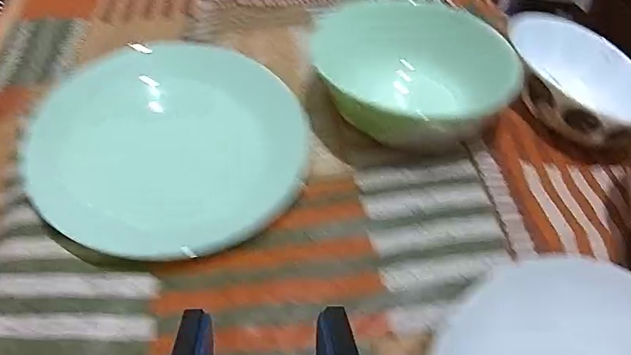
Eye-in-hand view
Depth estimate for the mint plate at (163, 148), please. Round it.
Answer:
32 cm.
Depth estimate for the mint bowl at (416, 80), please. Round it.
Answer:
36 cm.
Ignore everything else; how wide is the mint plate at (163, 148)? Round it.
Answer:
19 cm.
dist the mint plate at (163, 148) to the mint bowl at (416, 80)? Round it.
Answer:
20 cm.
